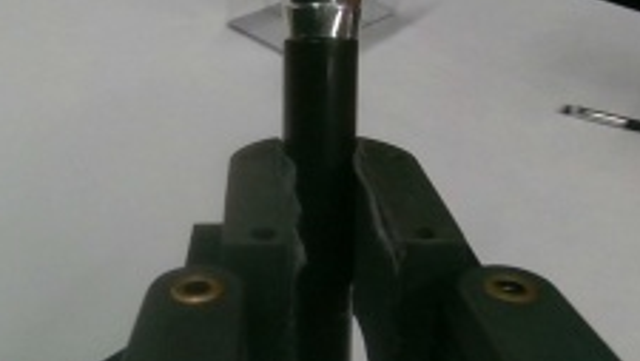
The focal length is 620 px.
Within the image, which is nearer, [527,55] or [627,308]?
[627,308]

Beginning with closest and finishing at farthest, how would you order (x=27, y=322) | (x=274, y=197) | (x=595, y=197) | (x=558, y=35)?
(x=274, y=197) < (x=27, y=322) < (x=595, y=197) < (x=558, y=35)

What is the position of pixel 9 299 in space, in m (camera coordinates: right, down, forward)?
(-0.099, 0.039, 0.190)

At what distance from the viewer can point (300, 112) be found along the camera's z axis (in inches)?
3.21

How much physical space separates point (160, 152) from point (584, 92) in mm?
273

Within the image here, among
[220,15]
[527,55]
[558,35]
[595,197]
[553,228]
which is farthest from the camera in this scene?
[558,35]

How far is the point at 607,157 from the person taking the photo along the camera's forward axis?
33.8 centimetres

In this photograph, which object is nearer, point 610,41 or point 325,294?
point 325,294

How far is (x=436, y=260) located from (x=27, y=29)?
0.324 metres

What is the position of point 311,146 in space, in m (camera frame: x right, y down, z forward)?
(-0.001, -0.005, 0.082)

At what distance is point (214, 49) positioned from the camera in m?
0.350

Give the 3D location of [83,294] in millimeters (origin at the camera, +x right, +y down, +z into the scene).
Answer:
(-78, 38, 198)

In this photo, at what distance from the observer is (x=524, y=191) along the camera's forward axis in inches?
11.76

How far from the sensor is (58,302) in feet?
0.633

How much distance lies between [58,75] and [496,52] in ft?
0.918

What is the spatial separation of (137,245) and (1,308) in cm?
5.1

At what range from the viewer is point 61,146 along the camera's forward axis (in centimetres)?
25.4

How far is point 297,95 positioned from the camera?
0.081 m

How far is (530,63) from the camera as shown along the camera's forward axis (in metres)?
0.418

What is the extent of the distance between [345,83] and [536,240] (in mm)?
212

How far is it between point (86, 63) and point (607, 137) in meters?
0.287

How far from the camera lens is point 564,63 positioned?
428 mm

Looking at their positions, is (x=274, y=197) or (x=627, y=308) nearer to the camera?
(x=274, y=197)
